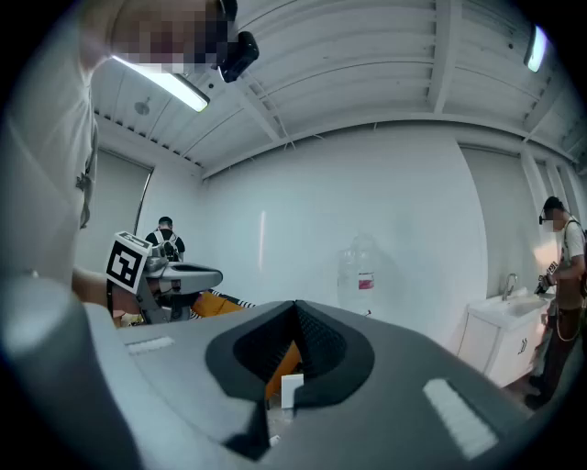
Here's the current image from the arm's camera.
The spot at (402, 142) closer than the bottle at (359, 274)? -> no
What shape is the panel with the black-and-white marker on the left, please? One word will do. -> Square
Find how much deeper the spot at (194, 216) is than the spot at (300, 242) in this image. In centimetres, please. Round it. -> 76 cm, approximately.
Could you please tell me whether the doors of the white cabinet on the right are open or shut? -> The cabinet doors are shut.
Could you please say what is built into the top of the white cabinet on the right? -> A sink with a faucet.
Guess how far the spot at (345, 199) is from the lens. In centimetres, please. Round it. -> Close to 128 cm.
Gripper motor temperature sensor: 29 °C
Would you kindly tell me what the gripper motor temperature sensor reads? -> 29 °C
